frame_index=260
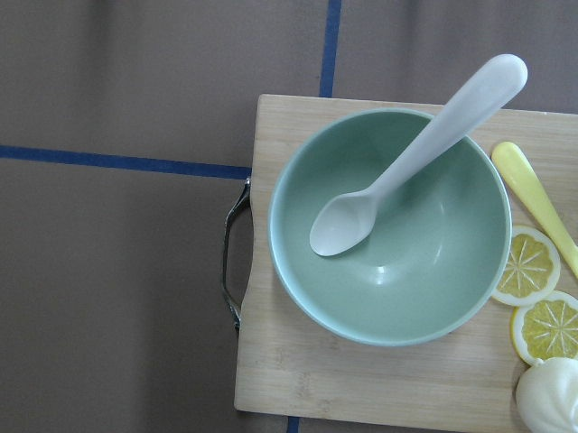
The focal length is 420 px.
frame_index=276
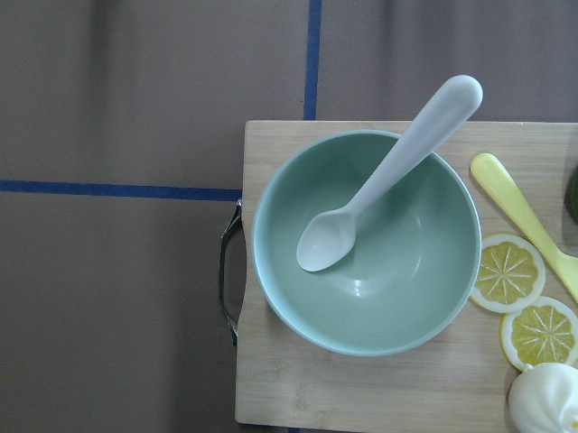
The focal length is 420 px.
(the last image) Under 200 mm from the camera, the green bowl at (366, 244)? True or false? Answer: False
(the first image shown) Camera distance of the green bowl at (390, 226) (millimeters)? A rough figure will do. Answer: 288 mm
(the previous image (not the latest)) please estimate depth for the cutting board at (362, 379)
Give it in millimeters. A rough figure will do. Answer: 311 mm
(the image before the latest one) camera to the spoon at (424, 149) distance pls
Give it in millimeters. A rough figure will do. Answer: 234 mm
